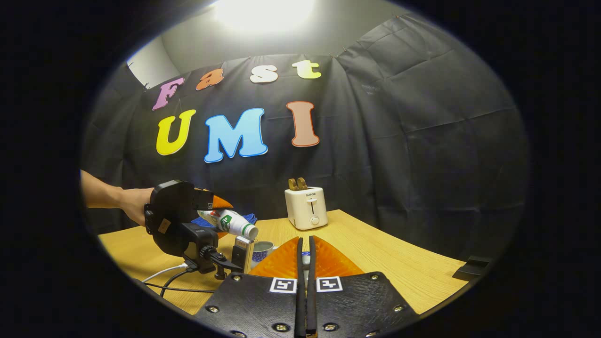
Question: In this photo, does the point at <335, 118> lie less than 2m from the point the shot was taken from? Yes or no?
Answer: yes

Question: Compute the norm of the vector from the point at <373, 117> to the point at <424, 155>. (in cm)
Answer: Just about 34.5cm.

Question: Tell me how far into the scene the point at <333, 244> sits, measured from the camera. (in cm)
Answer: 33.3cm or so.

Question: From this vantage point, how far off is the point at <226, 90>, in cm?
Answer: It's roughly 82.1cm from the lens.

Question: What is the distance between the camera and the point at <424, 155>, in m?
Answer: 0.405m, roughly.

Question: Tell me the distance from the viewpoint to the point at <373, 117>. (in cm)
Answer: Close to 64.6cm.

